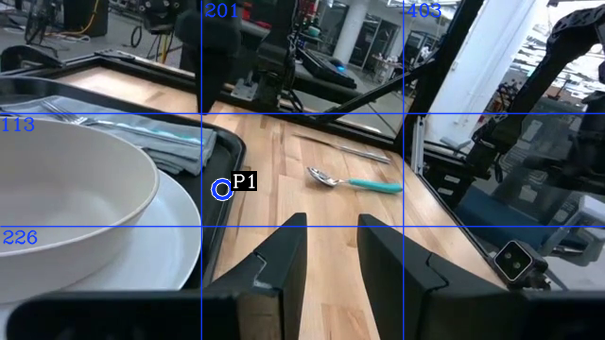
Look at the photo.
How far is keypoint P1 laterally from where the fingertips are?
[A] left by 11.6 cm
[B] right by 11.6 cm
A
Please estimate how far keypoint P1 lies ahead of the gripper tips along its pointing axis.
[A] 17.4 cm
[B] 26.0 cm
B
